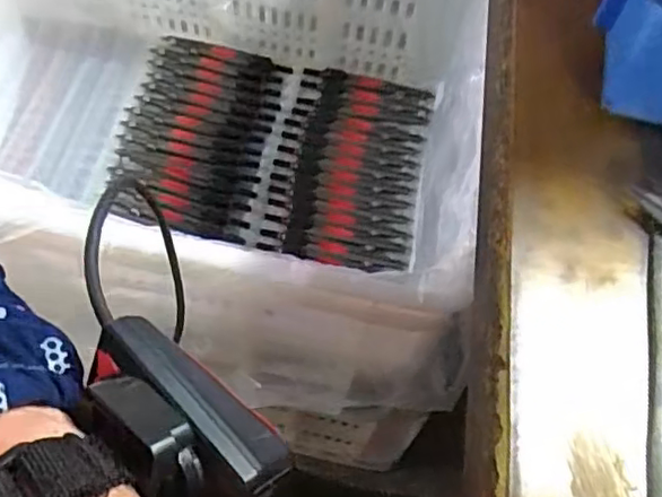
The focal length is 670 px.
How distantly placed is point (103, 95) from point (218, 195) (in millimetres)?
160

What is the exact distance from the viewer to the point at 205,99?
66.7cm

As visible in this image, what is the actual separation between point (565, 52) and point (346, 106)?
37.9 centimetres

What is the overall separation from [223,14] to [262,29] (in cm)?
3.9

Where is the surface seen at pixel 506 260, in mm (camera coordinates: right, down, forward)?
(67, 6, 263)

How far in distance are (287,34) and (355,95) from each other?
0.085 meters

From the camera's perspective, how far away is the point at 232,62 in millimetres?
690

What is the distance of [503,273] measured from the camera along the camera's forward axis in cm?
26.1

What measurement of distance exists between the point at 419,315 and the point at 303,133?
31.8cm

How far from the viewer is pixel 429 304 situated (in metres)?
0.384

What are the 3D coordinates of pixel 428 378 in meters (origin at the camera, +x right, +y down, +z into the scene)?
(0.064, 0.088, 0.439)

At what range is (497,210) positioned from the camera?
0.281m

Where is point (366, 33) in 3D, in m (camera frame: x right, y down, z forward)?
(0.032, -0.193, 0.653)

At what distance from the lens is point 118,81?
67.2 cm

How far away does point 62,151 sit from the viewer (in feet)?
2.026

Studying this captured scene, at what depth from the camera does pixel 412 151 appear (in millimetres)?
655

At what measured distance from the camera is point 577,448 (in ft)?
0.724
